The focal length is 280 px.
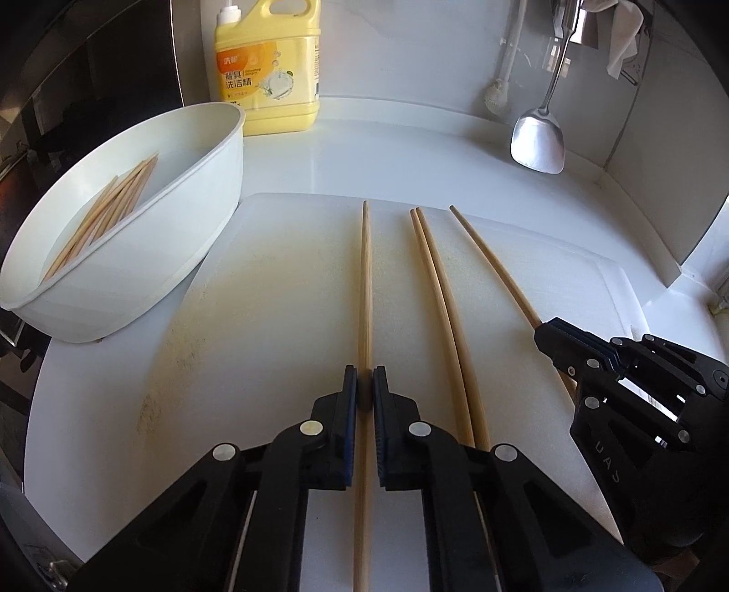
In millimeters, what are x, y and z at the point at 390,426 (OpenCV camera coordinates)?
(8, 37, 79)

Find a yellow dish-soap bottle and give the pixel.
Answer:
(267,68)

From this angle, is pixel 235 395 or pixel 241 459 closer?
pixel 241 459

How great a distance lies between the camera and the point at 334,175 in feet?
0.830

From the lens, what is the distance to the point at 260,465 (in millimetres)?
66

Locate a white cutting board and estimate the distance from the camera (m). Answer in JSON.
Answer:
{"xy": [274, 328], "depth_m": 0.146}

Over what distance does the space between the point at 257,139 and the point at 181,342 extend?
30.9 centimetres

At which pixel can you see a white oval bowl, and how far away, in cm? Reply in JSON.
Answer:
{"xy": [182, 237], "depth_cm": 14.0}

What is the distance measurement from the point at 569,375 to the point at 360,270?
13.7 centimetres

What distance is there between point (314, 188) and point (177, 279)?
14.3 cm

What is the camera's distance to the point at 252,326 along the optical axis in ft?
0.477

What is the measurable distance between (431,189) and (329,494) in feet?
0.851

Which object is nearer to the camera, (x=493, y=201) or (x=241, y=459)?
(x=241, y=459)

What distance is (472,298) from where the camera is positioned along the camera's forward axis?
16.5cm

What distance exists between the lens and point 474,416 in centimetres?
12.0

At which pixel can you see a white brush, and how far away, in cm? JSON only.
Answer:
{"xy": [499, 98], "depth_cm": 30.1}

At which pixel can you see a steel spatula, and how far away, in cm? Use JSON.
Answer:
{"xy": [538, 141], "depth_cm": 29.0}

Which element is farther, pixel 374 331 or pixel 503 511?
pixel 374 331

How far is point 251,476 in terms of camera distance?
62 mm

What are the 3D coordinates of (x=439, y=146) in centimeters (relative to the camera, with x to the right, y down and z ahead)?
(10.1, -21.4, 32.5)

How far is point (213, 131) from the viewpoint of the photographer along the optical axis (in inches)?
9.20

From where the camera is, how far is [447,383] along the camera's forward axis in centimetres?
13.3
